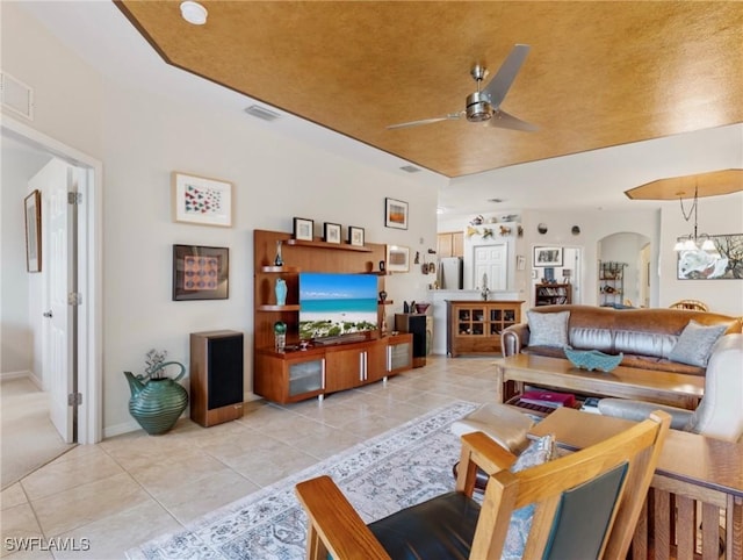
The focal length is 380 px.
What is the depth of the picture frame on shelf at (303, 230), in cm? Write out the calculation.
Edge pixels: (303, 217), (303, 240)
Physical span ≈ 25.5 cm
Apparent span = 240 - 217 = 23 px
Depth = focal length * physical span / apparent span = 380 * 25.5 / 23 = 421.3 cm
